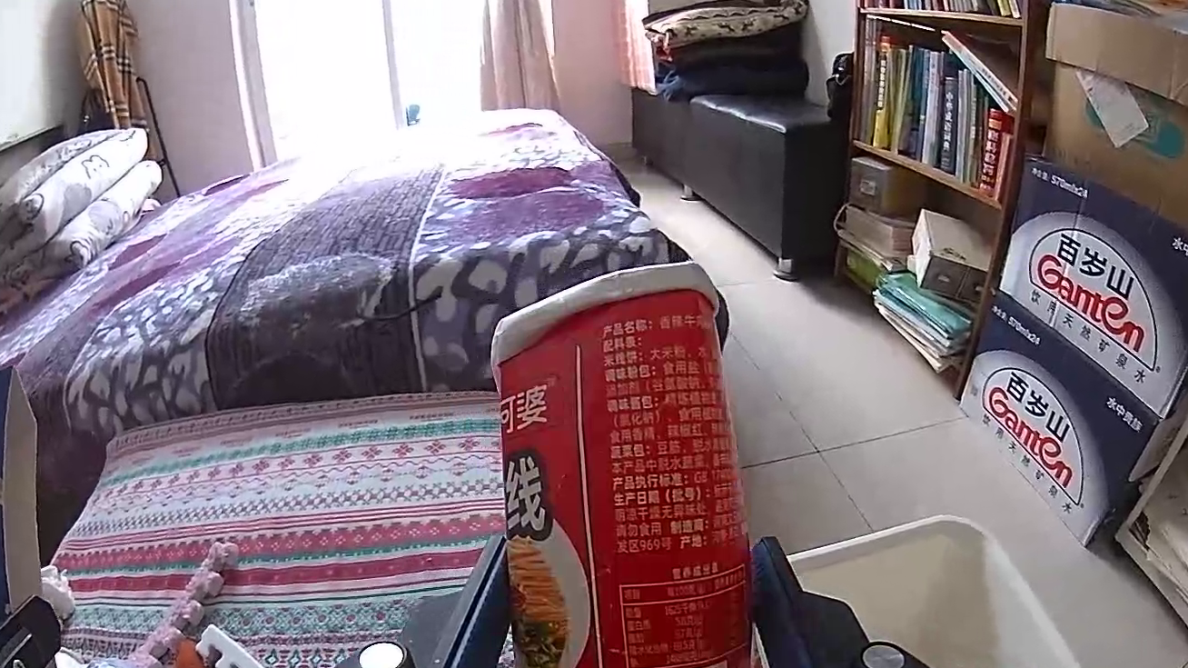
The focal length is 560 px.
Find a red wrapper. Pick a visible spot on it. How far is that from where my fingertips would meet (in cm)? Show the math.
Where the fingertips would meet: pixel (641, 568), depth: about 12.9 cm
Red wrapper: pixel (624, 491), depth: about 9.3 cm
Ahead = object depth - fingertip depth = 9.3 - 12.9 = -3.6 cm
Right of the fingertips: about -0.3 cm
Down from the fingertips: about -2.4 cm
Total distance = sqrt(ahead^2 + right^2 + down^2) = sqrt((-3.6)^2 + (-0.3)^2 + (-2.4)^2) = 4.3 cm
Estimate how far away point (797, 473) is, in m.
0.779
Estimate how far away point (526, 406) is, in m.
0.103
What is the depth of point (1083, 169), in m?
0.534
